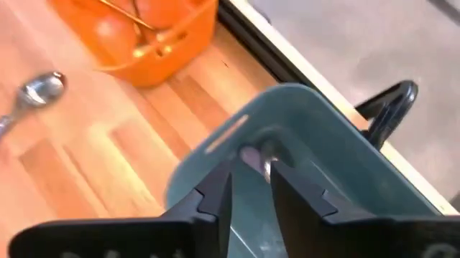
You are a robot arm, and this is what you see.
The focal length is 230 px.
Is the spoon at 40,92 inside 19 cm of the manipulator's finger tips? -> no
